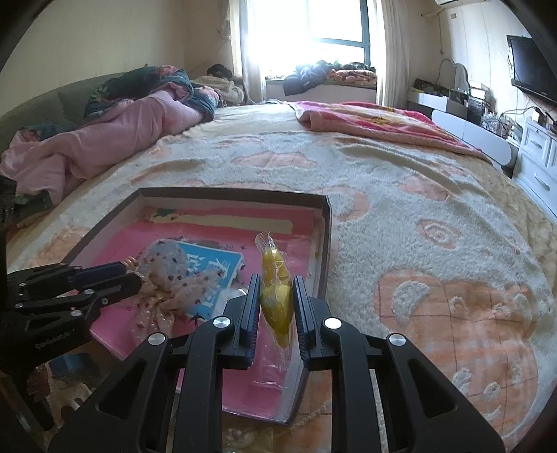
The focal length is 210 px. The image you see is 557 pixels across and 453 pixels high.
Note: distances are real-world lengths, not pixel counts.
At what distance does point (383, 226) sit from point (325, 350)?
223mm

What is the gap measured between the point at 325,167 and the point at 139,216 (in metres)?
0.353

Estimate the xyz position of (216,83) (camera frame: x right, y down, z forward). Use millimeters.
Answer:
(-627, -1524, 1805)

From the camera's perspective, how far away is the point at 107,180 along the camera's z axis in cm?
45.3

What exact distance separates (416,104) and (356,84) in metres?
0.797

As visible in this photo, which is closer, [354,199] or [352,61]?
[354,199]

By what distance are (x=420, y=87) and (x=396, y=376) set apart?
10.092ft

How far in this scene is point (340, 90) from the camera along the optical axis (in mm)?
2141

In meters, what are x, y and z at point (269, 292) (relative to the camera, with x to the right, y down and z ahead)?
(-0.004, 0.033, 0.108)

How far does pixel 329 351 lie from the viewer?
66mm

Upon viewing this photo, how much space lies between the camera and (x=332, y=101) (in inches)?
87.58

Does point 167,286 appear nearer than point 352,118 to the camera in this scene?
Yes

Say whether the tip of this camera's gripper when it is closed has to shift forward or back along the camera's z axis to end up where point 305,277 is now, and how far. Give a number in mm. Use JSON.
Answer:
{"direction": "forward", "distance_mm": 67}

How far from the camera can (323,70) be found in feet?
6.767

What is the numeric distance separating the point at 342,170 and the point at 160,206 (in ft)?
1.100

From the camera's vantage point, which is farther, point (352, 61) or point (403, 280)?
point (352, 61)

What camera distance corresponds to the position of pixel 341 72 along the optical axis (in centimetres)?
203.2

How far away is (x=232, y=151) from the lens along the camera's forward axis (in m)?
0.507

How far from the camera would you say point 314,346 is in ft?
0.223

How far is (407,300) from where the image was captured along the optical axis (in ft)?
0.524

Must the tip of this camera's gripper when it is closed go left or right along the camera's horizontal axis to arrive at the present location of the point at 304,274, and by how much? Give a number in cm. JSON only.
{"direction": "right", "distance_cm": 2.6}

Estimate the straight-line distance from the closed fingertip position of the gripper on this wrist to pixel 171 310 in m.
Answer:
0.097

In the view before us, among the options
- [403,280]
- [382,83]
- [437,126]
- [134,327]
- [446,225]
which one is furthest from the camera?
[382,83]

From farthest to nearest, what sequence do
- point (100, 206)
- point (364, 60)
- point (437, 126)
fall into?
point (364, 60), point (437, 126), point (100, 206)

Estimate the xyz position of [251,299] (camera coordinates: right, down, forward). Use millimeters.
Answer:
(-11, 32, 94)

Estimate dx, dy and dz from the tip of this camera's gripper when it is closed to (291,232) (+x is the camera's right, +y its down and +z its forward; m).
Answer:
(0.016, -0.033, 0.119)

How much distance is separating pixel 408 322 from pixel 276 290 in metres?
0.126
